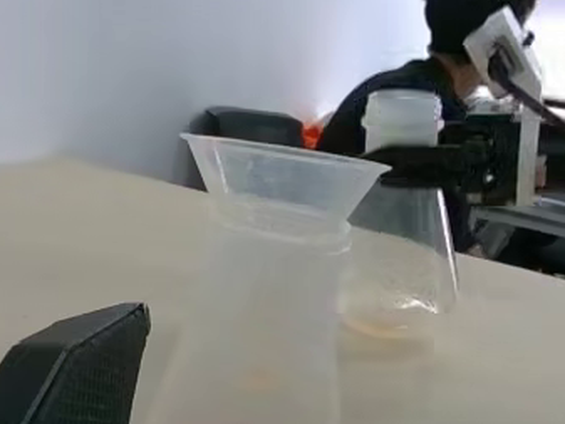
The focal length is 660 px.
Q: Calculate the distance from the surface at column 425, row 104 to the surface at column 533, row 134. Measure in cm.
A: 6.4
Q: Straight-line distance, the surface at column 396, row 148 to the surface at column 88, row 351 in cm?
A: 32.1
Q: From the camera's point of view, how much farther is the surface at column 356, row 336 than the surface at column 430, row 118 in cm?
A: 9.6
Q: Give me the depth of the surface at column 425, row 104. Measure in cm.
A: 37.8
Q: Now find how far the surface at column 356, row 336 is from the surface at column 430, row 118. Measure in cm.
A: 17.5
